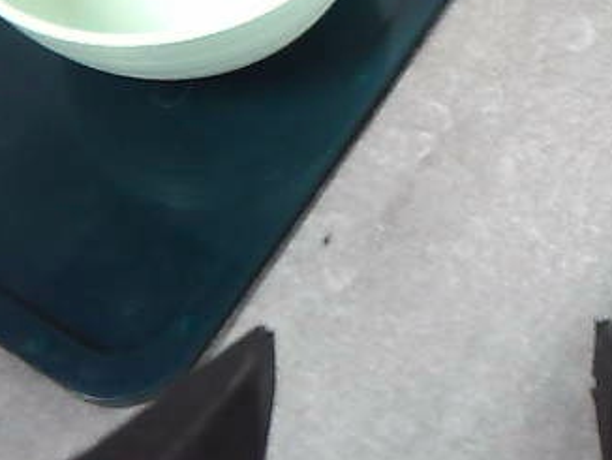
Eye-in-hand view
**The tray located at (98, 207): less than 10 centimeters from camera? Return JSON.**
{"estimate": false}

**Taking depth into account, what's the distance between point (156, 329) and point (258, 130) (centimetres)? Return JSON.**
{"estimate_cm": 7.1}

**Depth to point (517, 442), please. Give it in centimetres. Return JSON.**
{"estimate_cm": 24.5}

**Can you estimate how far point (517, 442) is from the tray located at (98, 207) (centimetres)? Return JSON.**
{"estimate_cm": 14.8}

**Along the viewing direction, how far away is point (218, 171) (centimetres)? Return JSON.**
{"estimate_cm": 28.3}

